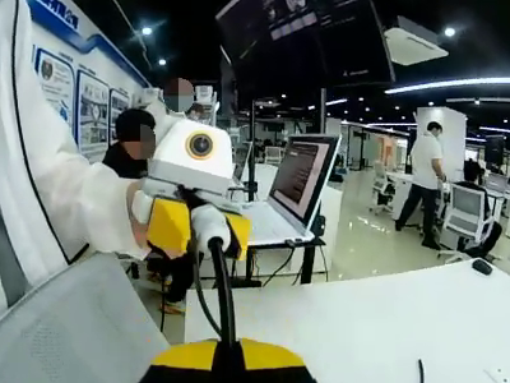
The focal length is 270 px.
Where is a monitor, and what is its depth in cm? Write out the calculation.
Pixel: (304, 171)
Edge pixels: (289, 212), (317, 135)
Size in the image = sqrt((317 - 289)^2 + (212 - 135)^2) = 82 px
True size: about 21.7 cm
Depth = focal length * true size / size in the image = 270 * 21.7 / 82 = 71.5 cm
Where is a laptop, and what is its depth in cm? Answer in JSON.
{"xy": [281, 218], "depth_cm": 72.4}
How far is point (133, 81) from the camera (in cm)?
356.0
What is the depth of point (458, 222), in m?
2.00
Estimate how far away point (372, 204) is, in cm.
443.7
